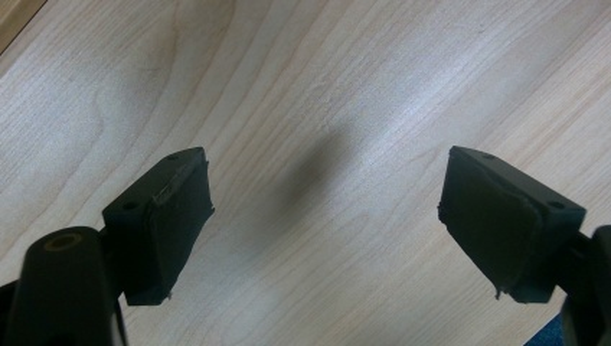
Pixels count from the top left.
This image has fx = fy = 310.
From where the picture was taken, the surface at (56, 134) is about 14.2 cm away.
The vector from the surface at (401, 91) to the surface at (68, 170) has a length of 16.3 cm.
The estimated depth of the surface at (118, 95) from the camera is 14.2 cm.
The distance from the surface at (118, 95) to the surface at (248, 212) is 8.0 cm.
Relative to the camera, the surface at (248, 212) sits at a depth of 15.6 cm.
